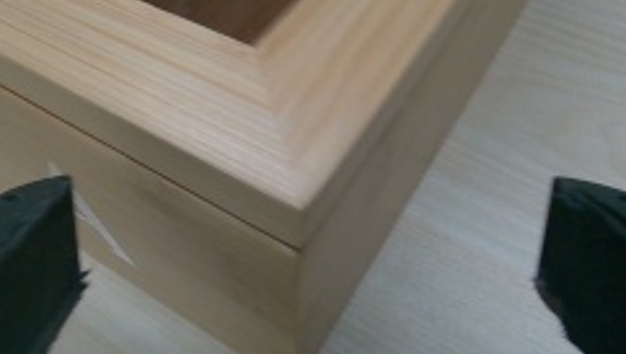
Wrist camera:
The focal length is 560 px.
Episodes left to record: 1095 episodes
Question: Say the depth of the box seen at <99, 47>. Use inches.
Answer: It's 3.7 inches away.

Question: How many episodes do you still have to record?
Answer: 1095 episodes

Question: How far away from the viewer does the spot at <200, 249> sit, in inches?
Answer: The camera is 4.3 inches from the spot at <200, 249>.

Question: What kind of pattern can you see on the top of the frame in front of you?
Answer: Straight wood grain lines

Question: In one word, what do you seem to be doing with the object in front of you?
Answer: Approaching

Question: Find out if the spot at <384, 313> is farther than 3 inches from the camera
Yes or no?
Answer: Yes.

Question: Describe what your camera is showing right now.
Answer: A close-up of the corner of a light wooden box with a darker brown area inside its top frame, resting on a pale wood-grain surface between two dark gripper fingers.

